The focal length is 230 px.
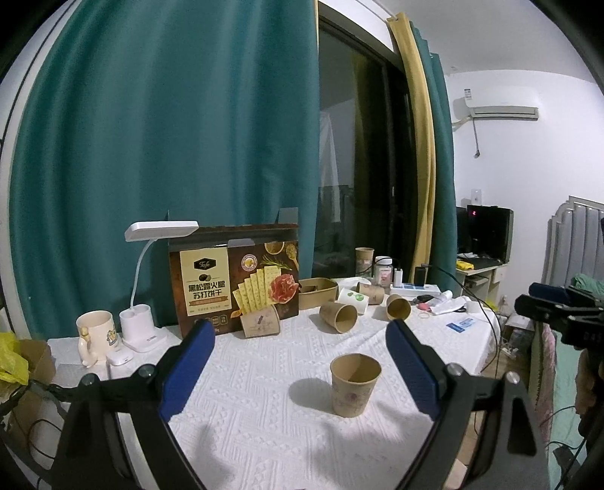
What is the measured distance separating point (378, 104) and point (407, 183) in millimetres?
580

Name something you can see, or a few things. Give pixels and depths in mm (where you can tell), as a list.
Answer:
- cup (355, 379)
- white-clothed table (264, 396): 332 mm

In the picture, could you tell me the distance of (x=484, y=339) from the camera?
0.43 m

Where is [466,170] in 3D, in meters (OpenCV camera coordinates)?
(1.604, -0.834, 1.693)

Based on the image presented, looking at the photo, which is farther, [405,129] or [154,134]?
[405,129]

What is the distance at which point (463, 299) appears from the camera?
2.029ft

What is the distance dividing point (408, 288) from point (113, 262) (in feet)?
2.97

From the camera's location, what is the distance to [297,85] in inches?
22.19

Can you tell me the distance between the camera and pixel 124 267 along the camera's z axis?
0.46 meters

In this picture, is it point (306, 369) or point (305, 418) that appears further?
point (306, 369)

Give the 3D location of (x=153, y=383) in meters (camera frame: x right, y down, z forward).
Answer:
(-0.052, 0.045, 0.062)

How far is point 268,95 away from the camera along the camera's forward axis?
1.880 feet

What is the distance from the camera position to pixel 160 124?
43.0cm

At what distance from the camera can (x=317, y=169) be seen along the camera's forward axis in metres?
0.68

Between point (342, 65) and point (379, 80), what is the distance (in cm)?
33.4

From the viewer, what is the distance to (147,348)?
1.321 feet

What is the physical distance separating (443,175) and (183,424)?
1.44 meters

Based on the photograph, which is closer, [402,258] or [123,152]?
[123,152]
